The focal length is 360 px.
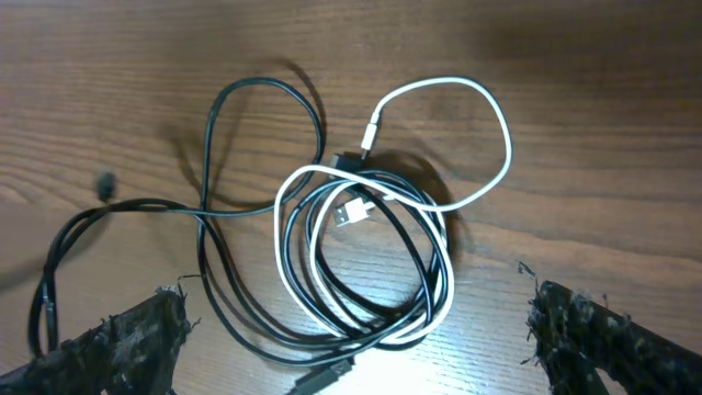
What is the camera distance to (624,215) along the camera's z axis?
19.9cm

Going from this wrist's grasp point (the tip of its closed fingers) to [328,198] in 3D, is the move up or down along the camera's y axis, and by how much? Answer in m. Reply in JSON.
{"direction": "up", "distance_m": 0.033}

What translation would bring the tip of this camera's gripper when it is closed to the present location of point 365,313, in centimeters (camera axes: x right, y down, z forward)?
(1.3, 4.7, 15.3)

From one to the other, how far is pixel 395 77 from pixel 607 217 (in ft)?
0.502

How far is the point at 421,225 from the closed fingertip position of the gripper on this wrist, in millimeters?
141

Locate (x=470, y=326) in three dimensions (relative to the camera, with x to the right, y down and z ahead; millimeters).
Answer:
(78, 83, 226)

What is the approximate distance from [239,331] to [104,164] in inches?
7.82

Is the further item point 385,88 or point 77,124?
point 77,124

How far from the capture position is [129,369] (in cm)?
7.0

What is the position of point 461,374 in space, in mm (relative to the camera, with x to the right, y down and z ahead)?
(73, 115, 228)

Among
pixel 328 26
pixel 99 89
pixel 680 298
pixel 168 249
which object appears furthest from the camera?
pixel 99 89

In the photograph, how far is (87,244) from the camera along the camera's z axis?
0.332 meters

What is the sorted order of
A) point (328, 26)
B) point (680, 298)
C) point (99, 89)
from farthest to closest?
point (99, 89), point (328, 26), point (680, 298)

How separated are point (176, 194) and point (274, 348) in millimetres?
150

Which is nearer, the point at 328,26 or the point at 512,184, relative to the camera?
the point at 512,184

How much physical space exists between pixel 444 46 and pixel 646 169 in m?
0.136

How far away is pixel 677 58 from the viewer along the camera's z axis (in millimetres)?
191

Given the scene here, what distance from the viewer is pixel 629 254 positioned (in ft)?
0.651

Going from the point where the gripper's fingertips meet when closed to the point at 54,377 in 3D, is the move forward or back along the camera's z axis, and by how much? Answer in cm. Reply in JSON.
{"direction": "back", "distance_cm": 4.3}

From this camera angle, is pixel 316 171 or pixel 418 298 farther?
pixel 316 171

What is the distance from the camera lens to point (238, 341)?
0.281m

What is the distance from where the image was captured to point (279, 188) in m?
0.267

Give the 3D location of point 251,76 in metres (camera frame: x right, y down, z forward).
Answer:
(-0.074, -0.092, 0.274)

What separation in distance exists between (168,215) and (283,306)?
128 millimetres

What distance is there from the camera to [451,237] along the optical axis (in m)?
0.229

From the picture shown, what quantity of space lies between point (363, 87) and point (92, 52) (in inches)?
10.51

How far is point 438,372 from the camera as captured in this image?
0.763 ft
